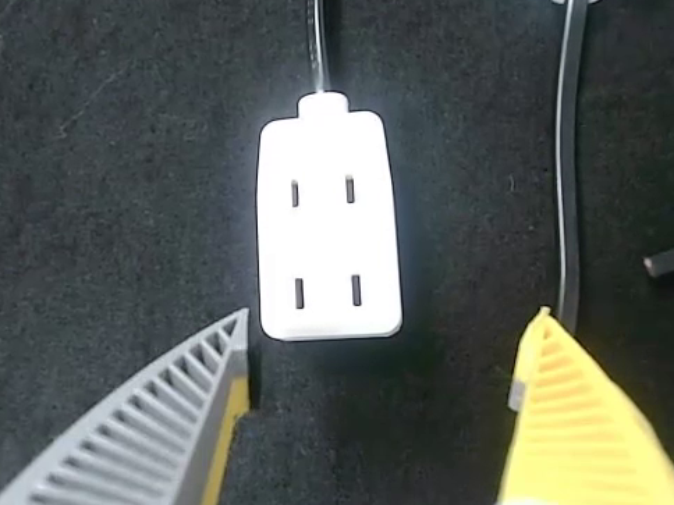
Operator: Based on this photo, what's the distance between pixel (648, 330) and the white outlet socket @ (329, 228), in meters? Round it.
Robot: 0.07
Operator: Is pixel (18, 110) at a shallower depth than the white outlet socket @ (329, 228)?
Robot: No
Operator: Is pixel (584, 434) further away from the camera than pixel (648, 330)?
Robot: No
